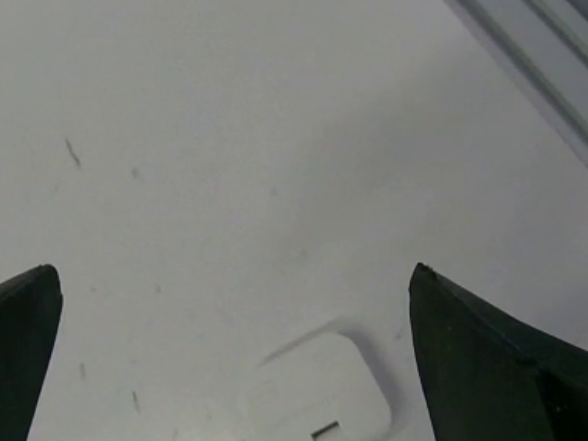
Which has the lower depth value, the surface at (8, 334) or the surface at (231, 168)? the surface at (8, 334)
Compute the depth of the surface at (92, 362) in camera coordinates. 34 cm
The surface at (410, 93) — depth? 36 cm
